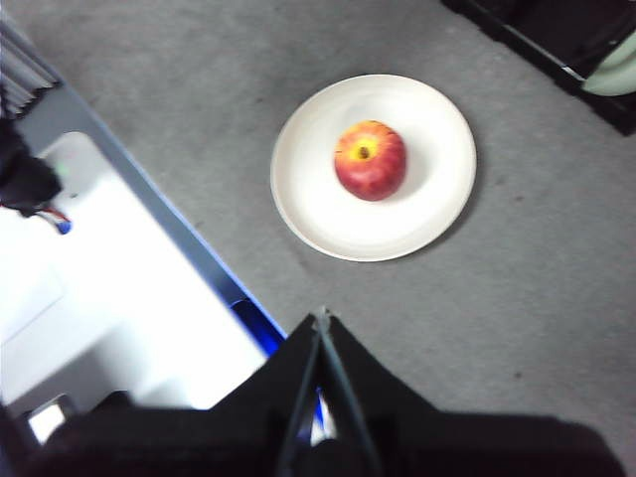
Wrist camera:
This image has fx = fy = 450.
the plate span across ... 20 cm
spatial distance the plate at (x=328, y=209) to the apple at (x=370, y=160) ... 8 cm
